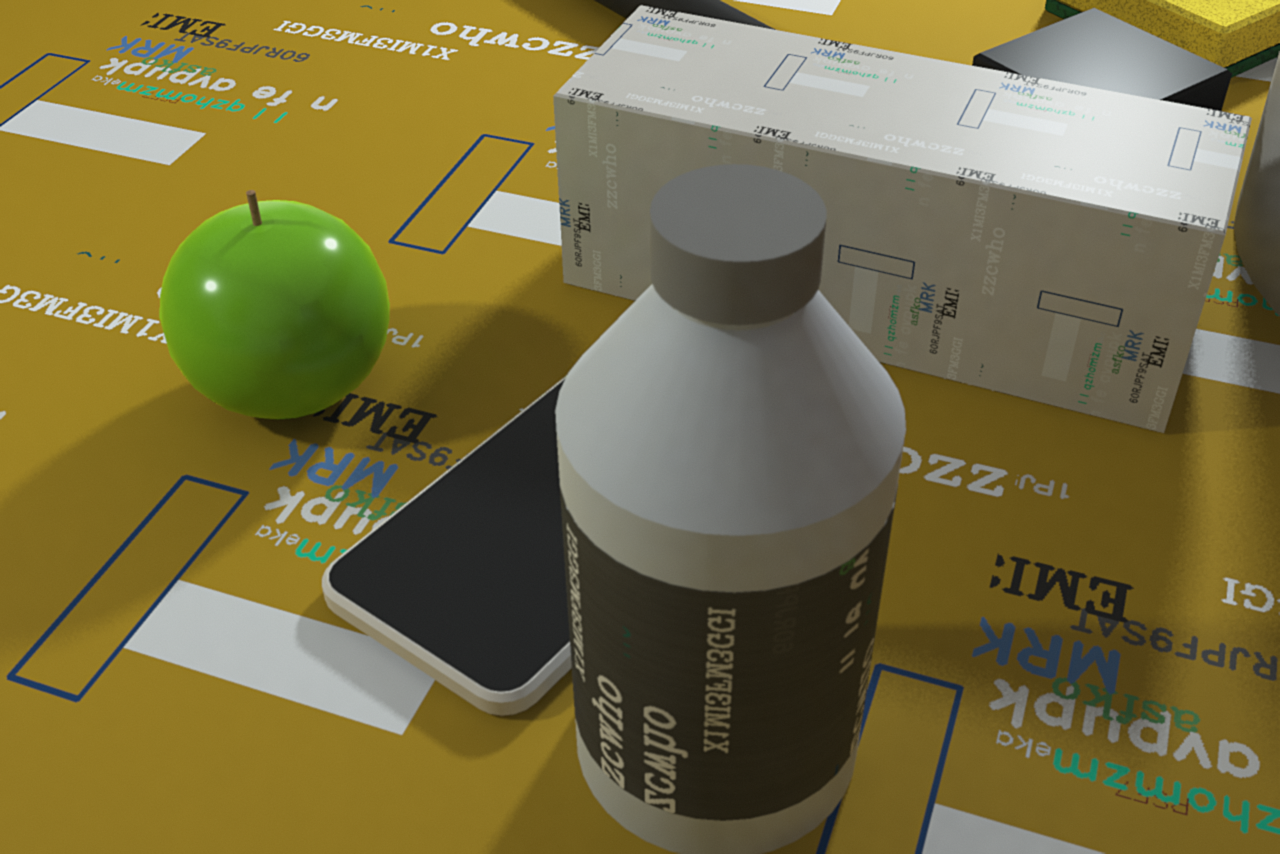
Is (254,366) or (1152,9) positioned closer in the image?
(254,366)

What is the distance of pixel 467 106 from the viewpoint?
0.57m

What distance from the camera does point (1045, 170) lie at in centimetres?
39.7

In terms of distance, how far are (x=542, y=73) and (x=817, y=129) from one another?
0.20 meters

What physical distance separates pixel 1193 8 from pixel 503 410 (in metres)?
0.34

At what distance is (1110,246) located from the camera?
38.9 cm

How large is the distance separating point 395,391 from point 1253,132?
0.34 metres

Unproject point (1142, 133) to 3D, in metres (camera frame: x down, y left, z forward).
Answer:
(-0.084, -0.144, 0.411)

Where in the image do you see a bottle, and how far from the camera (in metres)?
[726,525], 0.249 metres

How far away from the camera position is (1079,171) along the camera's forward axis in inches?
15.59

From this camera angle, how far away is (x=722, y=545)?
0.824 ft

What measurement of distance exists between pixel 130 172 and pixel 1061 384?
0.34 m

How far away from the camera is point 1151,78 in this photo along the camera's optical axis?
1.510ft

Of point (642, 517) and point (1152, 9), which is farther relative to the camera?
point (1152, 9)

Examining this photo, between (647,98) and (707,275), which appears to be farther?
(647,98)

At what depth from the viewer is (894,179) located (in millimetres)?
403

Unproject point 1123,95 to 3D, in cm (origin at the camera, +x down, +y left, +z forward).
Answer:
(-9.9, -14.4, 42.7)

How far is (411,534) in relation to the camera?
0.38 m
